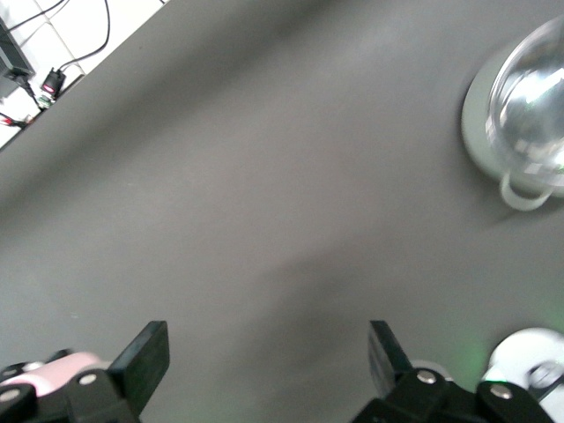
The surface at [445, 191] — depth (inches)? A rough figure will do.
I'd estimate 25 in.
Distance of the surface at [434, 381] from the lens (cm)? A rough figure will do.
Depth: 10 cm.
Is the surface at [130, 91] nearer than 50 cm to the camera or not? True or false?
false
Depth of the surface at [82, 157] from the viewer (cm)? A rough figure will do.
Around 77 cm.
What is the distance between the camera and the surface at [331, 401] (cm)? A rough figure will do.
Estimated at 79 cm.
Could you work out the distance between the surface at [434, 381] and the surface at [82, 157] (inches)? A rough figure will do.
Roughly 34 in.
